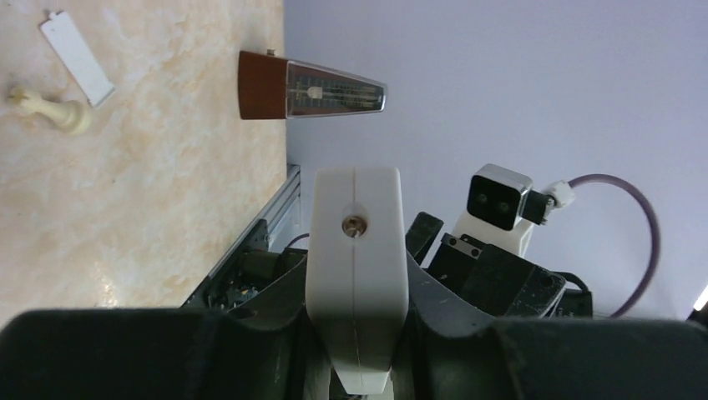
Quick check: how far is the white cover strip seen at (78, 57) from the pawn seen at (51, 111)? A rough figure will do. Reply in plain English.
5 centimetres or so.
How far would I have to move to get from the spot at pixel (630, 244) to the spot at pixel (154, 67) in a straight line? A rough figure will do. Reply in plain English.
That's roughly 92 centimetres.
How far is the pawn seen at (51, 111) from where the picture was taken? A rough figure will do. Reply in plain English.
It's 23 centimetres away.
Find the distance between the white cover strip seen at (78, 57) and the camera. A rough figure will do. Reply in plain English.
It's about 25 centimetres away.
